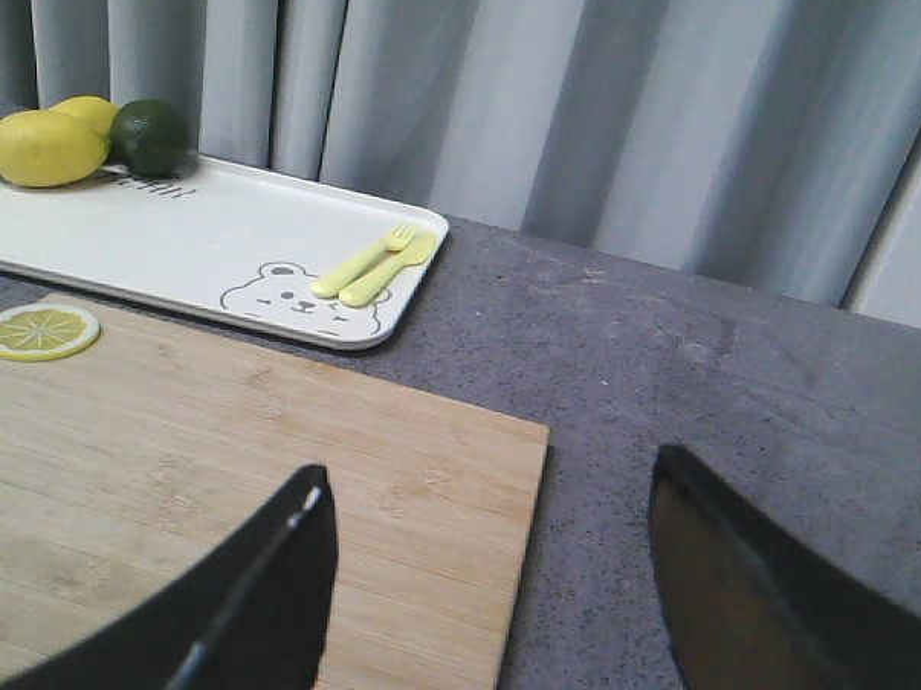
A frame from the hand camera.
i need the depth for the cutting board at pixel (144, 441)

About 376 mm.

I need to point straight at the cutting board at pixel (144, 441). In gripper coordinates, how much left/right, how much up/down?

Left: 173 mm, then down: 124 mm.

